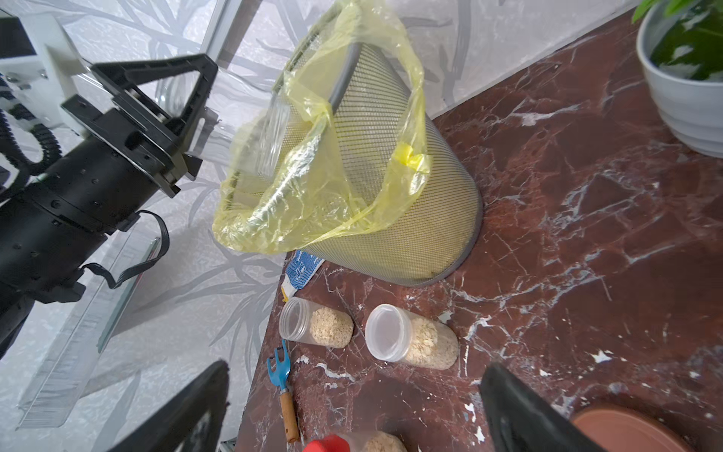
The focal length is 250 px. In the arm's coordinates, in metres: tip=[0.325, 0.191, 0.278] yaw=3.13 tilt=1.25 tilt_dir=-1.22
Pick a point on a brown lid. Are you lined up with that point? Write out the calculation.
Brown lid: pixel (626, 432)
Going straight down, the gripper lands at: (560, 407)
Error right in the picture ≈ 0.040 m
Error up in the picture ≈ -0.018 m
Picture right, in the arm's axes = (cos(yaw), sin(yaw)) = (cos(3.13), sin(3.13)) = (-1.000, 0.012)
Picture up, in the arm's axes = (-sin(yaw), cos(yaw)) = (-0.012, -1.000)
Move = error right · picture right + error up · picture up = 0.040 · (-1.000, 0.012) + (-0.018) · (-0.012, -1.000) = (-0.040, 0.018) m
New position = tip + move = (0.325, 0.191) + (-0.040, 0.018) = (0.285, 0.209) m
Length of the move = √((-0.040)² + 0.018²) = 0.044 m
Lined up (within 0.02 m)? 0.044 ≥ 0.02, so no
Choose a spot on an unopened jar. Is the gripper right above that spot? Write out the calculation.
Unopened jar: pixel (405, 338)
Going straight down, the gripper lands at: (560, 407)
Error right in the picture ≈ -0.086 m
Error up in the picture ≈ 0.054 m
Picture right, in the arm's axes = (cos(yaw), sin(yaw)) = (cos(3.13), sin(3.13)) = (-1.000, 0.012)
Picture up, in the arm's axes = (-sin(yaw), cos(yaw)) = (-0.012, -1.000)
Move = error right · picture right + error up · picture up = -0.086 · (-1.000, 0.012) + 0.054 · (-0.012, -1.000) = (0.085, -0.055) m
New position = tip + move = (0.325, 0.191) + (0.085, -0.055) = (0.410, 0.136) m
Length of the move = √(0.085² + (-0.055)²) = 0.101 m
Lined up (within 0.02 m)? 0.101 ≥ 0.02, so no
